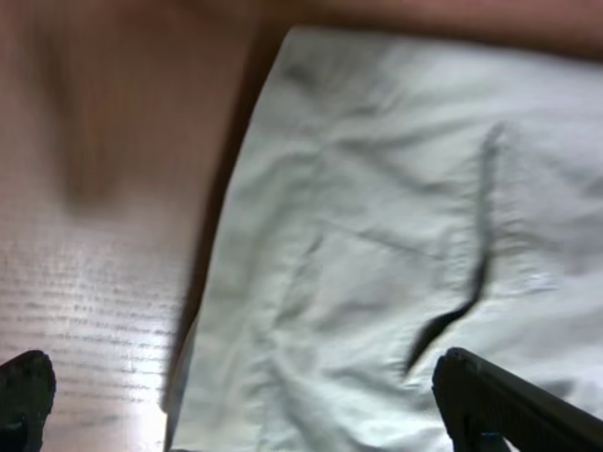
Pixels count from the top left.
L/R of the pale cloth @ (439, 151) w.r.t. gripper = Right.
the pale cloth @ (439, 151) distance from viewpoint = 19.2 centimetres.
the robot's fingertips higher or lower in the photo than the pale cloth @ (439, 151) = Lower.
